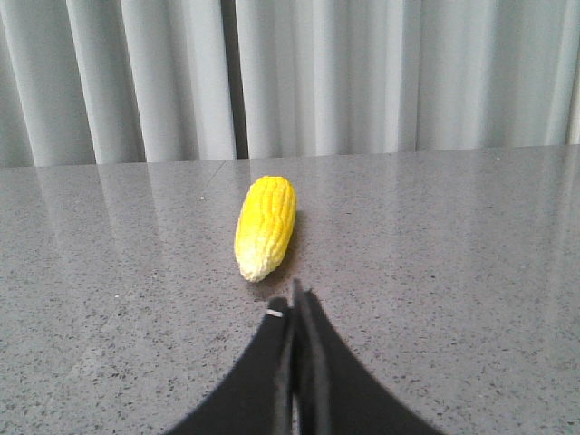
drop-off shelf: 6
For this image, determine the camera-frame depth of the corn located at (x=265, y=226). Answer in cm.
35.7 cm.
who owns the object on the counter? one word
Unknown
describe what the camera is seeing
A yellow object shaped like an ear of corn lies on a speckled grey surface in front of a pale ribbed backdrop, with dark gripper tips at the bottom edge.
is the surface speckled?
Yes, it's speckled.
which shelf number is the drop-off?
Shelf 6
